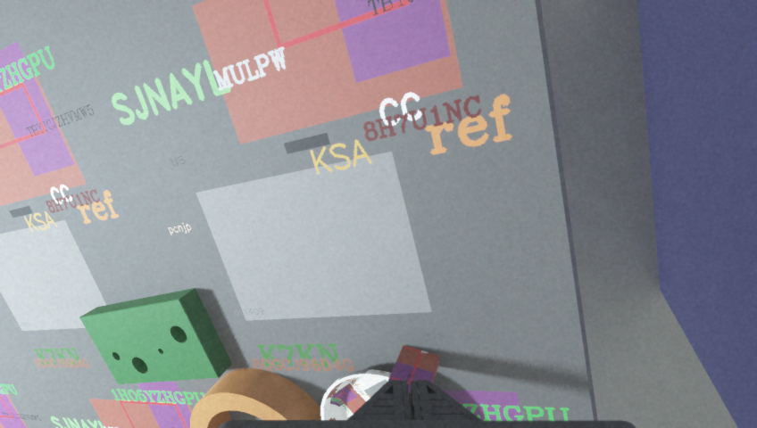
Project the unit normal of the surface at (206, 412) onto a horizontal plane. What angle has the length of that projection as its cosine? 90 degrees
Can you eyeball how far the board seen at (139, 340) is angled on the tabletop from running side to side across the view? 20 degrees
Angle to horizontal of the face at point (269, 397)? 90 degrees
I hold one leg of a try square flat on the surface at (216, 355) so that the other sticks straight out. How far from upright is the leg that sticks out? 90 degrees
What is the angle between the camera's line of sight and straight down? 28 degrees
